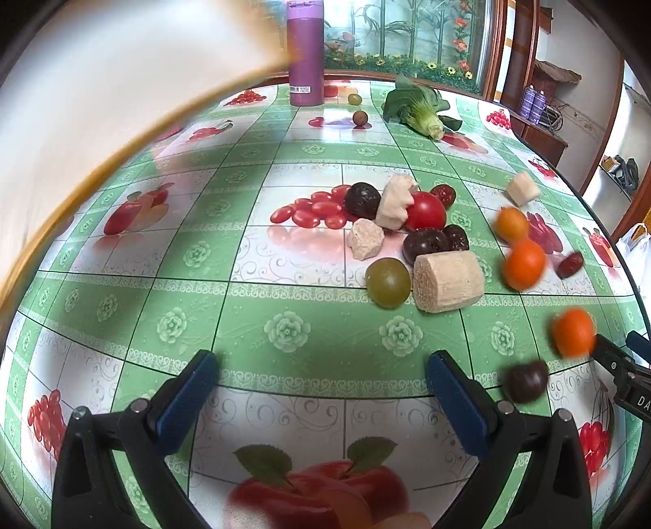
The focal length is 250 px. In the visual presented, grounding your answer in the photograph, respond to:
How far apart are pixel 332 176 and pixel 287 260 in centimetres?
10.1

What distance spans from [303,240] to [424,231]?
0.076 metres

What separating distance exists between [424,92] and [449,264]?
31.2cm

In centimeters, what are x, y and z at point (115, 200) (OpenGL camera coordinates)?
(-24.4, 9.5, -20.9)

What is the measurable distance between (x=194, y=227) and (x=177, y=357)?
101mm

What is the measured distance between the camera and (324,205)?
0.180 meters

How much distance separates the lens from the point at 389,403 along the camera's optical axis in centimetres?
10.1

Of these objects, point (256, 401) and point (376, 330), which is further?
point (376, 330)

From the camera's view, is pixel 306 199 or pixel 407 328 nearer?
pixel 407 328

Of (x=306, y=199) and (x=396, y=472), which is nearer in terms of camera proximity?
(x=396, y=472)

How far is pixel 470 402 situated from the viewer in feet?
0.222

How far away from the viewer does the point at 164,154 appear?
272 mm

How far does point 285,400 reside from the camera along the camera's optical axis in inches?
4.01

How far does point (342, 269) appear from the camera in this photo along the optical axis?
0.146 m

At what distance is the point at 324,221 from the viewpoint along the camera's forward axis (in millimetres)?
170

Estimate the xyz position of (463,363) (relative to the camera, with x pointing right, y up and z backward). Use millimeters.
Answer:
(74, -44, -110)

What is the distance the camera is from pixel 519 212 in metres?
0.150

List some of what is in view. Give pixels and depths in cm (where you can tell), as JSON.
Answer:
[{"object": "table", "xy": [285, 301], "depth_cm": 13.3}, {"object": "blurred white tray", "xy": [81, 102]}, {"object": "red tomato", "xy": [425, 212], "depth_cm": 14.3}, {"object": "leafy green vegetable", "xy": [419, 110], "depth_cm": 26.8}, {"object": "green grape", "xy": [387, 282], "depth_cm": 11.9}, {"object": "pale cut cylinder", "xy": [448, 281], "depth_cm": 10.7}]
